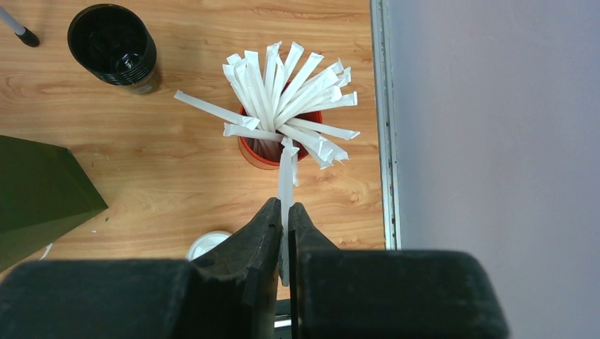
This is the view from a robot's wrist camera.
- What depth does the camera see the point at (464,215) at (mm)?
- Approximately 438 millimetres.
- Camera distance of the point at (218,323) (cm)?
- It's 5.1 centimetres away.
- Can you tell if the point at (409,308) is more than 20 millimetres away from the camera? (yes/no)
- Yes
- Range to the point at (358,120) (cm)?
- The camera is 55.9 centimetres from the point at (358,120).
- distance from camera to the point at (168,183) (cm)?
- I'd say 48.8 centimetres.
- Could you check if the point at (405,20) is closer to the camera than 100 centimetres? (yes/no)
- Yes
